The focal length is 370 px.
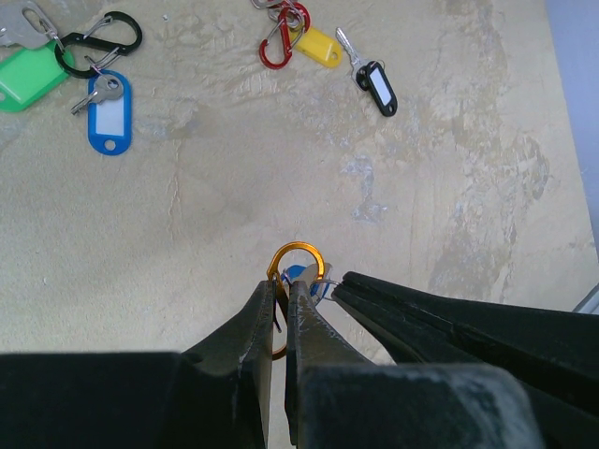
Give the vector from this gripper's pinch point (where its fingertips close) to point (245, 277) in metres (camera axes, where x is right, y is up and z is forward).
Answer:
(-0.032, -0.009, 0.104)

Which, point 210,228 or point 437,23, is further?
point 437,23

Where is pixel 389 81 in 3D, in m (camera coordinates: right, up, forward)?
(0.074, 0.127, 0.315)

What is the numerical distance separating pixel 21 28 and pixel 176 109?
0.083 meters

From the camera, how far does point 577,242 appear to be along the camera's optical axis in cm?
47.8

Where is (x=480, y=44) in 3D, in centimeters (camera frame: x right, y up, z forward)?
(18.4, 19.1, 37.6)

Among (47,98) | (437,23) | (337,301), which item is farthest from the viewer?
(437,23)

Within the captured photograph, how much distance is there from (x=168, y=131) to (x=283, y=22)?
113 mm

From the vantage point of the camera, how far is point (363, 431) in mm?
29

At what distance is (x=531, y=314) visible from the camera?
9.8cm

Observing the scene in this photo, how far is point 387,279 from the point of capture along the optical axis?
1.035 ft

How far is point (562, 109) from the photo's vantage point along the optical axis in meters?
0.458

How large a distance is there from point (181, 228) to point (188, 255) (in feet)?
0.059

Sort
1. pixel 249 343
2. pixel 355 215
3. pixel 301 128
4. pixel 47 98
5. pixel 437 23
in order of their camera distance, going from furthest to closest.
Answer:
pixel 437 23
pixel 355 215
pixel 301 128
pixel 47 98
pixel 249 343

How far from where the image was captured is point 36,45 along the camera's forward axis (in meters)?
0.190

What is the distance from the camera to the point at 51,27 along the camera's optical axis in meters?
0.193

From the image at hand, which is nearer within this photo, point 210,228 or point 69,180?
point 69,180

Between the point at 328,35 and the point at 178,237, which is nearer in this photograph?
the point at 178,237

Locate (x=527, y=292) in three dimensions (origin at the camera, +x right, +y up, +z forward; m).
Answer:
(0.260, -0.075, 0.420)

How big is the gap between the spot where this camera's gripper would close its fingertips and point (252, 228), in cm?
11.2

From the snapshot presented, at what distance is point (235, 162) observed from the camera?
24.8 centimetres

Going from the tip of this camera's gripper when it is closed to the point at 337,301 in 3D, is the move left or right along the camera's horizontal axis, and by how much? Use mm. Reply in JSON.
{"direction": "right", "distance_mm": 21}

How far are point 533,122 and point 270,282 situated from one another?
0.427 m

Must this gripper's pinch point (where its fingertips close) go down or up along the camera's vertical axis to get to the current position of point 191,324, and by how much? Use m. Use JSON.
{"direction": "down", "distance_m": 0.037}

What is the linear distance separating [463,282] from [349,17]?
0.267 m

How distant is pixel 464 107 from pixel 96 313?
364 millimetres

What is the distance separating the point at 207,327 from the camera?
239 mm
